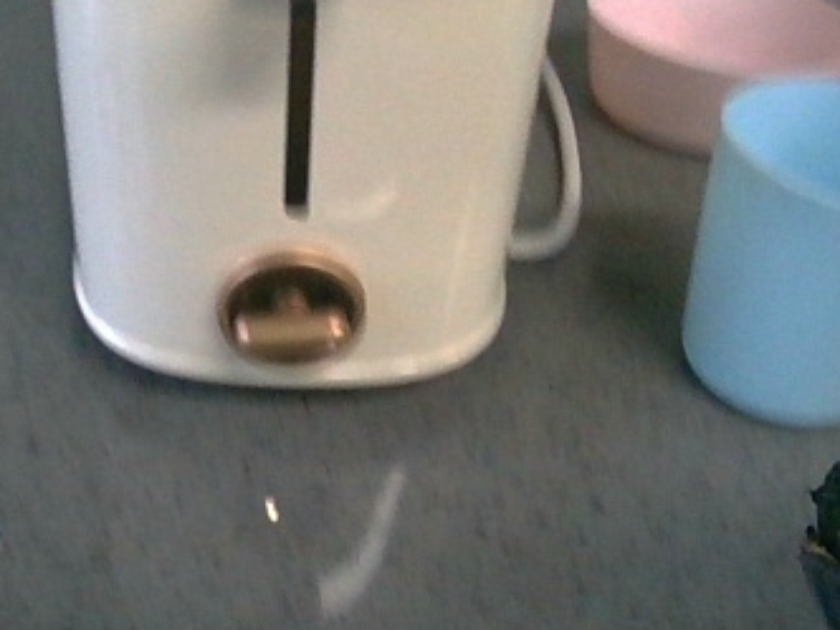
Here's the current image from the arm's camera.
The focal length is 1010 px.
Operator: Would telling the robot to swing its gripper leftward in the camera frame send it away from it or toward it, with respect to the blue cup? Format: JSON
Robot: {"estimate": "away from it"}
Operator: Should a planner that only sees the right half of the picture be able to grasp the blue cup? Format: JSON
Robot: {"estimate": "yes"}
